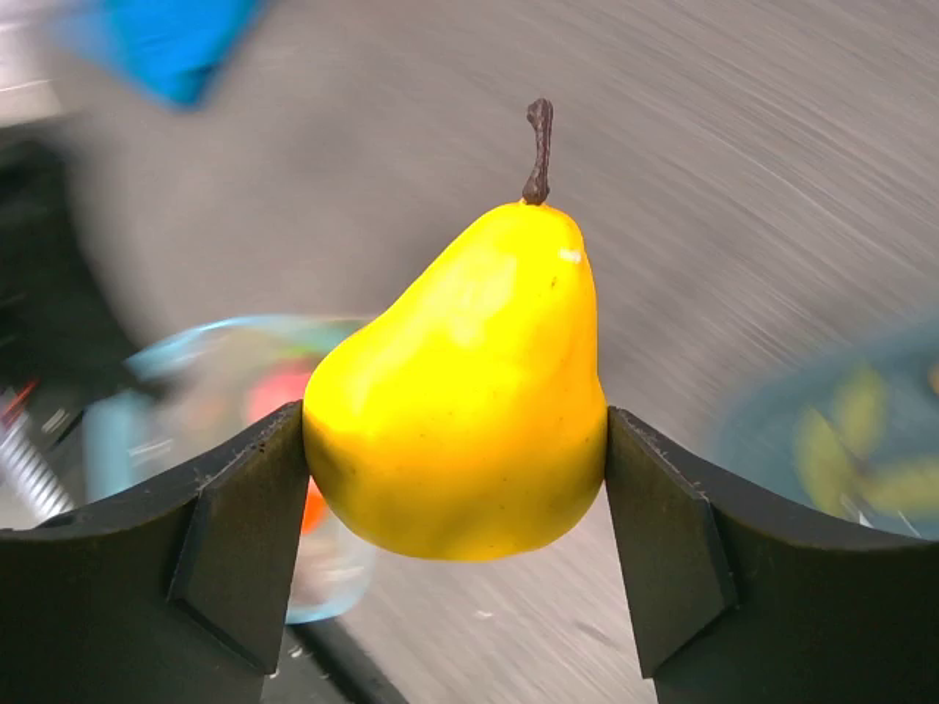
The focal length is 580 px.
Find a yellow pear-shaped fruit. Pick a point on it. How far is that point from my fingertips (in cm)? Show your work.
Where the fingertips would meet: pixel (460, 420), depth ≈ 14.9 cm
Yellow pear-shaped fruit: pixel (455, 418), depth ≈ 11.7 cm
Forward = object depth − fingertip depth = 11.7 − 14.9 = -3.2 cm
Right of the fingertips ≈ -0.1 cm
Down from the fingertips ≈ -0.4 cm
Distance = √(forward² + right² + down²) = √((-3.2)² + (-0.1)² + (-0.4)²) = 3.2 cm
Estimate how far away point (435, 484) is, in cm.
12.1
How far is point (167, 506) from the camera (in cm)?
7.9
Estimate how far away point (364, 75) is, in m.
0.537
